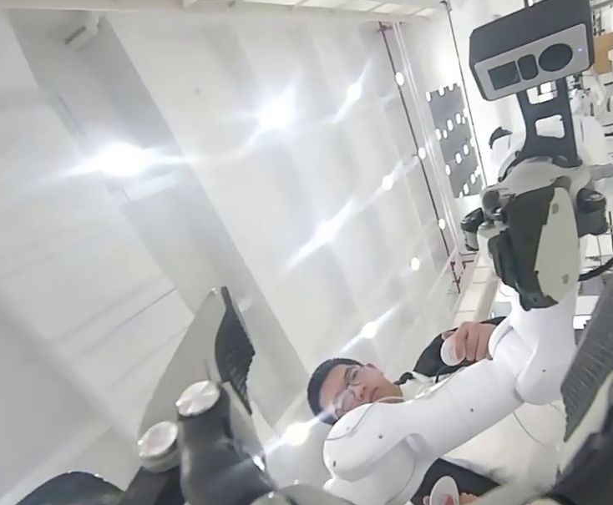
What's the distance from my viewpoint to the surface at (x=311, y=165)? Tell me briefly.
The range from the camera to the surface at (x=311, y=165) is 18.9 feet.
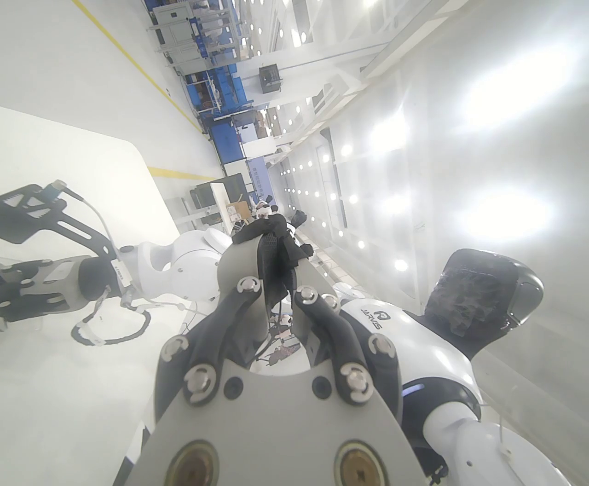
What's the distance from my viewpoint to the surface at (x=457, y=336)? Tell me briefly.
The range from the camera to the surface at (x=457, y=336) is 1.6 feet.
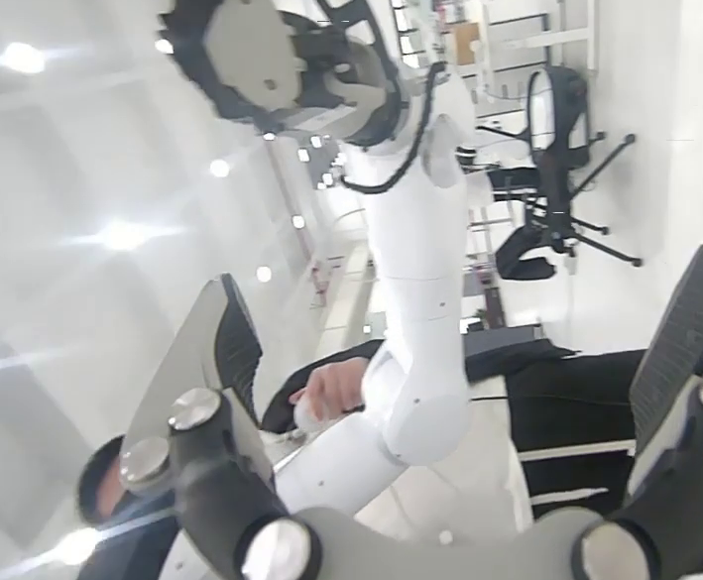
What's the distance from my viewpoint to the surface at (x=684, y=443)? Tell me briefly.
The range from the camera to the surface at (x=684, y=443) is 0.2 feet.
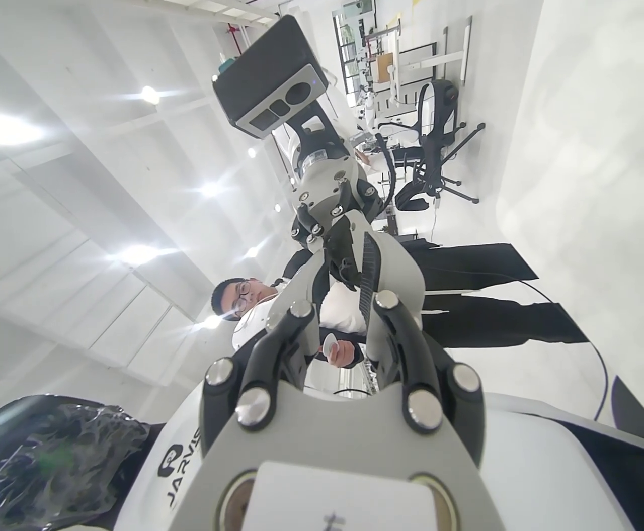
What's the distance from my viewpoint to the surface at (x=144, y=328)? Tell me briefly.
The range from the camera to the surface at (x=144, y=328) is 12.9 feet.
